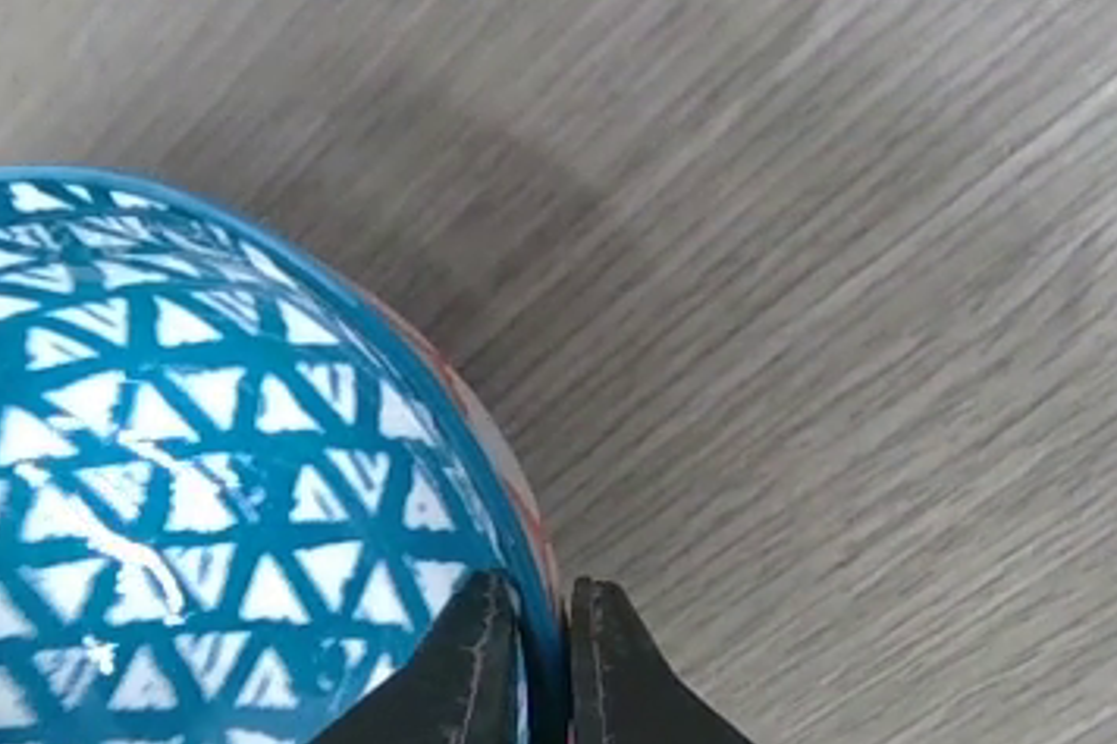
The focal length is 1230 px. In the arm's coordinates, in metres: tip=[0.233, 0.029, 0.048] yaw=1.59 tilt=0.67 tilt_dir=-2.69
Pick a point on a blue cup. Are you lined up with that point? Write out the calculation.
Blue cup: at (80, 485)
Going straight down, the gripper lands at: (627, 525)
Gap right in the image ≈ -0.068 m
Gap up in the image ≈ 0.009 m
Image right, in the arm's axes = (cos(yaw), sin(yaw)) = (cos(1.59), sin(1.59)) = (-0.019, 1.000)
Image up, in the arm's axes = (-sin(yaw), cos(yaw)) = (-1.000, -0.019)
Move = gap right · image right + gap up · image up = -0.068 · (-0.019, 1.000) + 0.009 · (-1.000, -0.019) = (-0.008, -0.068) m
Goal = tip + move = (0.233, 0.029) + (-0.008, -0.068) = (0.225, -0.039) m
Distance to move = √((-0.008)² + (-0.068)²) = 0.068 m
Lined up (within 0.02 m)? 0.068 ≥ 0.02, so no
